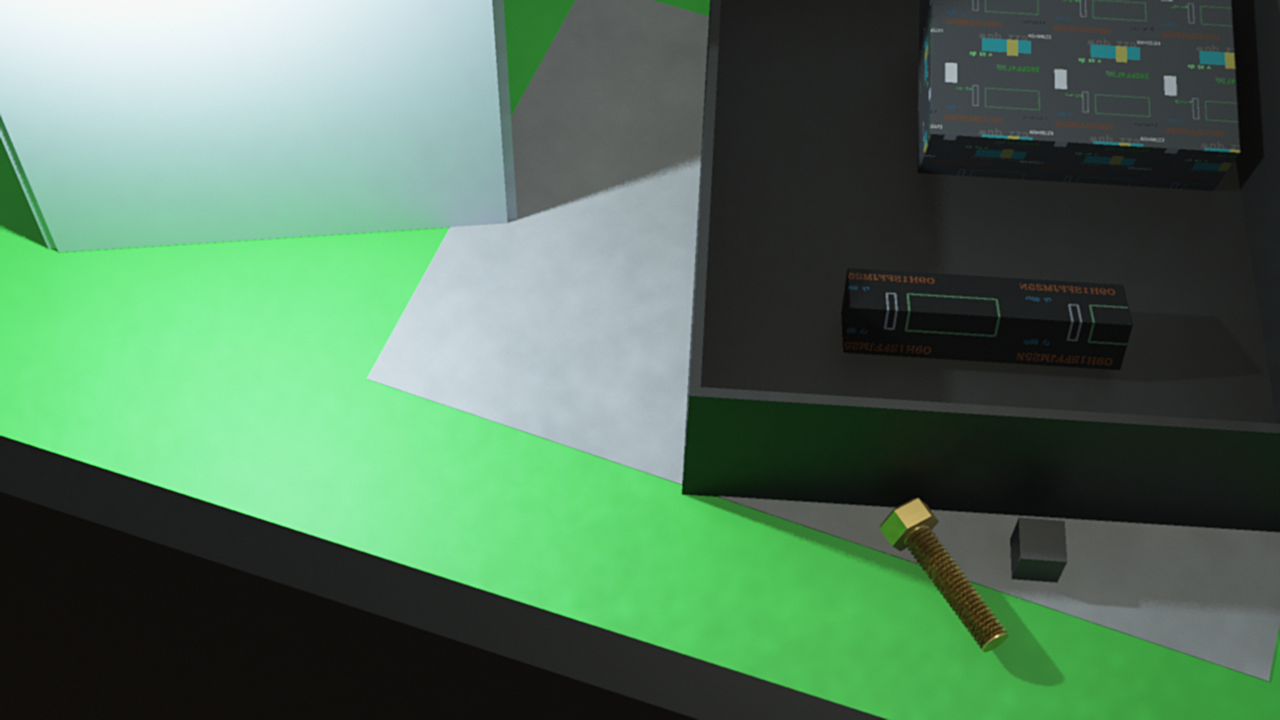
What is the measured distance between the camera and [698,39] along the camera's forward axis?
1.38 metres

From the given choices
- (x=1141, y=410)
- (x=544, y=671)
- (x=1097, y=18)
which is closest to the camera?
(x=544, y=671)

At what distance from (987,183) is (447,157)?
0.39 m

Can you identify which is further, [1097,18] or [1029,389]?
[1097,18]

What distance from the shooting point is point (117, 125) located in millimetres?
1149

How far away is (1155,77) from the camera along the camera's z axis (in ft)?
4.14

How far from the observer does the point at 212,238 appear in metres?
1.25

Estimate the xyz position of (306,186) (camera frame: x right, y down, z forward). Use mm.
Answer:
(-228, -118, 1218)

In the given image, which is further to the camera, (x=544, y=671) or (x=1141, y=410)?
(x=1141, y=410)

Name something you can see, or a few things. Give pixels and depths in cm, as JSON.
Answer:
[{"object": "cube", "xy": [1038, 550], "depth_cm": 110.4}]

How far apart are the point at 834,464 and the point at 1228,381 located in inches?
11.73

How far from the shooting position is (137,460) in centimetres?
116.1

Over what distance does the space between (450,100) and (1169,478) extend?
51.4 cm

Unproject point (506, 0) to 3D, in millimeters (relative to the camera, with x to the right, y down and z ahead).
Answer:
(-104, -281, 1395)

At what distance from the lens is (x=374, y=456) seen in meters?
1.17

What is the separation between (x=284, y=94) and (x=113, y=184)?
14.8 centimetres

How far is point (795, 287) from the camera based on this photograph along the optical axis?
1244 mm

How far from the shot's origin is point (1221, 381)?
1.21 metres
